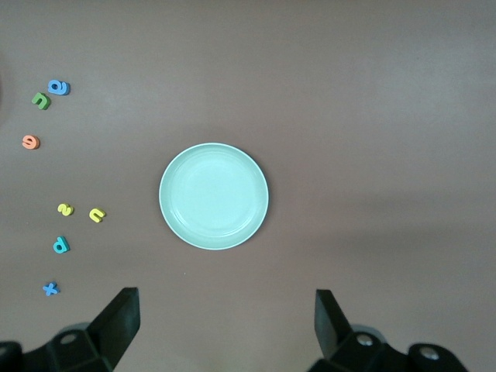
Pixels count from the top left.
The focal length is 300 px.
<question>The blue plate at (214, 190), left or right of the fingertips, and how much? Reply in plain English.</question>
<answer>The left-right offset of the blue plate with respect to the end effector is 52 millimetres to the left.</answer>
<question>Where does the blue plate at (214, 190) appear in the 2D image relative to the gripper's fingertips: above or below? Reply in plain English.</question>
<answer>In the 2D image, the blue plate at (214, 190) is above the gripper's fingertips.</answer>
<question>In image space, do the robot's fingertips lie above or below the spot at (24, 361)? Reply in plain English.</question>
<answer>The robot's fingertips appear above the spot at (24, 361) in the picture.</answer>
